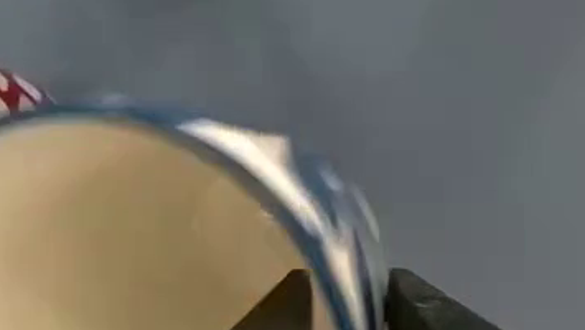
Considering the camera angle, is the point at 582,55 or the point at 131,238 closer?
the point at 131,238

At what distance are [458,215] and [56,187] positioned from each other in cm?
12.0

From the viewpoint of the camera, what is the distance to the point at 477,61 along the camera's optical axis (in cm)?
17.4

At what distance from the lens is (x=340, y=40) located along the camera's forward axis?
189mm

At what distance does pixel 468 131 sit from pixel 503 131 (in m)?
0.01

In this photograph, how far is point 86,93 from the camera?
0.731 ft

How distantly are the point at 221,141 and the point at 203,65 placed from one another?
12.7 centimetres

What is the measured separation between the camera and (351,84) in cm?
18.7

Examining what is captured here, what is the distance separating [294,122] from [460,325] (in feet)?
0.41

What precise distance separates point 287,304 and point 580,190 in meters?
0.12

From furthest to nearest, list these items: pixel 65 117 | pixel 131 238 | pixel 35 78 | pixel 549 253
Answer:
1. pixel 35 78
2. pixel 549 253
3. pixel 131 238
4. pixel 65 117

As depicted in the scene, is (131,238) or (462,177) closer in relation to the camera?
(131,238)

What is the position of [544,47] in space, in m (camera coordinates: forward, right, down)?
(0.168, 0.078, -0.036)

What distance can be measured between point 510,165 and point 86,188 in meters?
0.12

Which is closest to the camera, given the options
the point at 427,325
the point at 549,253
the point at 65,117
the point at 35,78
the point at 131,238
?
the point at 427,325

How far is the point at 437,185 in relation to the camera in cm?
17.6

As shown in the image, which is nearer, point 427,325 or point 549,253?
point 427,325

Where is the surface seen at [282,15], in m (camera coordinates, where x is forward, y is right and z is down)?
(0.197, -0.003, -0.053)

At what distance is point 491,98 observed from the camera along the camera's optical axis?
0.17 m

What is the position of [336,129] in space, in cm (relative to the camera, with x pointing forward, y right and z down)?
(18.8, 1.5, -1.2)

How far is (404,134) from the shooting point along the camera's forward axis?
18.0 cm

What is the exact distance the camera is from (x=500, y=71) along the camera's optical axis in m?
0.17

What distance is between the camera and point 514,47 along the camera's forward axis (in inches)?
6.72
